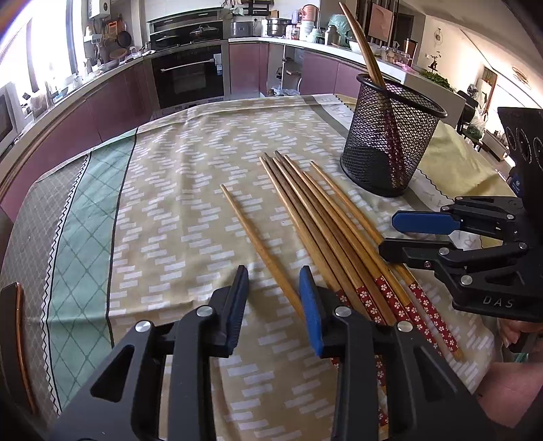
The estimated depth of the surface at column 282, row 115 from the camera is 279 millimetres.
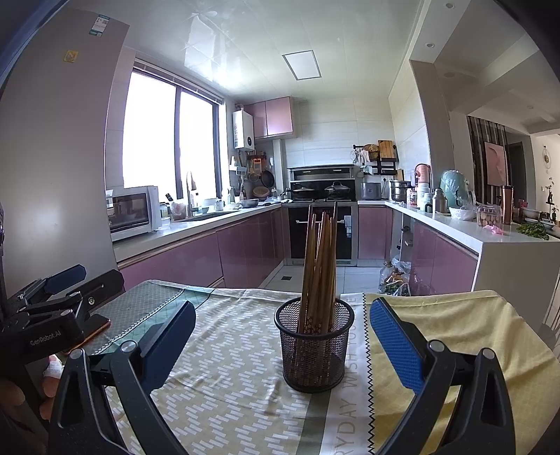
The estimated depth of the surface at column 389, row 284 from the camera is 1389 millimetres.
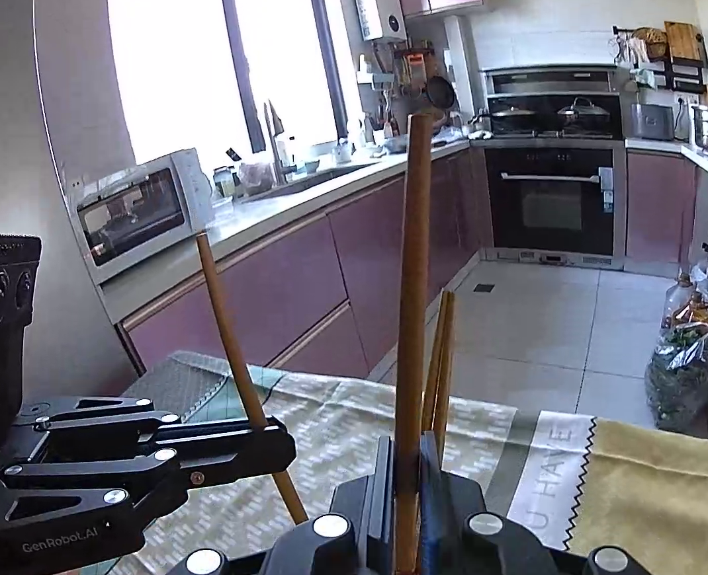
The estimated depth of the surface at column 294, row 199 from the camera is 1291 millimetres.
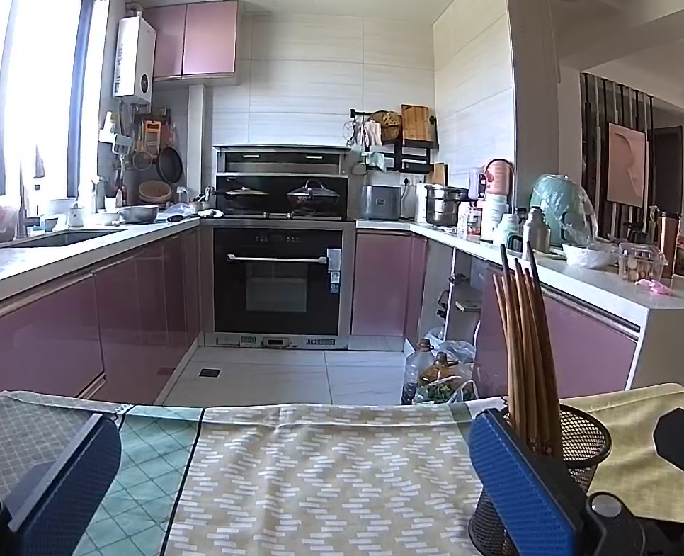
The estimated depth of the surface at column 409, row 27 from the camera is 2849 millimetres.
